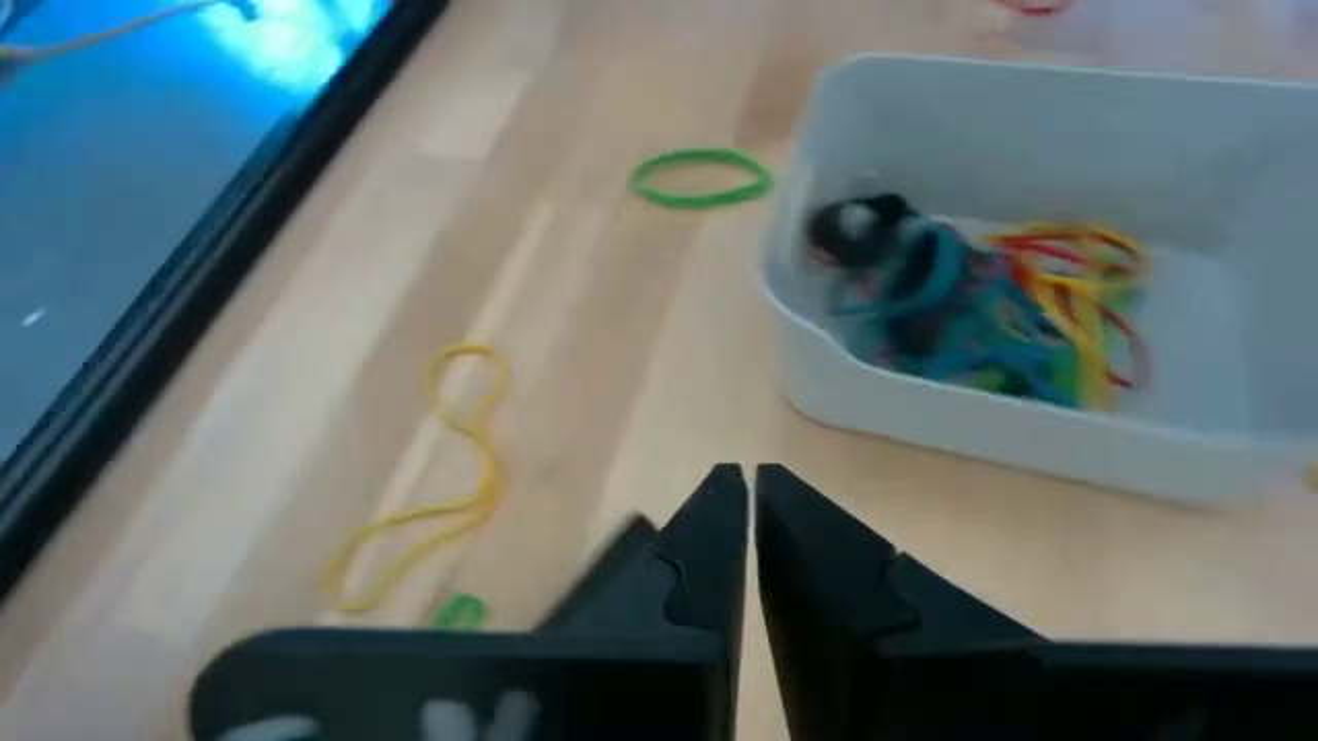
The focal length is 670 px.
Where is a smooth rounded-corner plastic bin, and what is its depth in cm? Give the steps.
Pixel: (1168, 157)
Endpoints: (1031, 467), (1060, 69)
Apparent size = sqrt((1060 - 1031)^2 + (467 - 69)^2) = 399 px
Real size ≈ 15.2 cm
Distance from the camera = focal length * real size / apparent size = 670 * 15.2 / 399 = 25.5 cm
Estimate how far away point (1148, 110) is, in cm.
25.2
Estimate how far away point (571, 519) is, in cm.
27.1
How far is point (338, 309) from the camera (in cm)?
34.5
